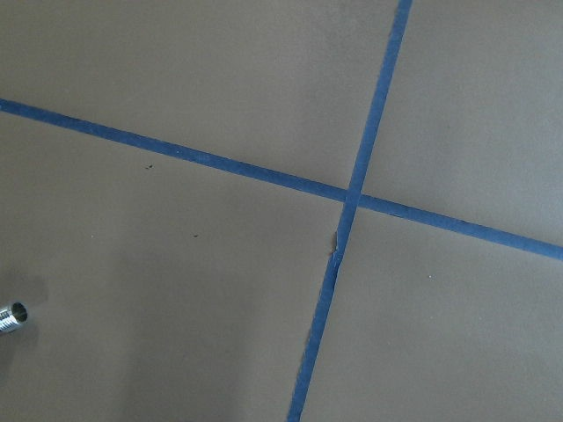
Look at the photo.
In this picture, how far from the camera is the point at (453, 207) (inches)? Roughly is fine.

12 in

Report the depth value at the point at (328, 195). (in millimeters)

317 mm

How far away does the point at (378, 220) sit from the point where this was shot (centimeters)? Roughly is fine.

32 cm

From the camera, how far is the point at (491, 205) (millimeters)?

315 mm

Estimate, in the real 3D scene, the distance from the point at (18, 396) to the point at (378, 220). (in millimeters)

311 mm

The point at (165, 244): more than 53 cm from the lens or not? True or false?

false

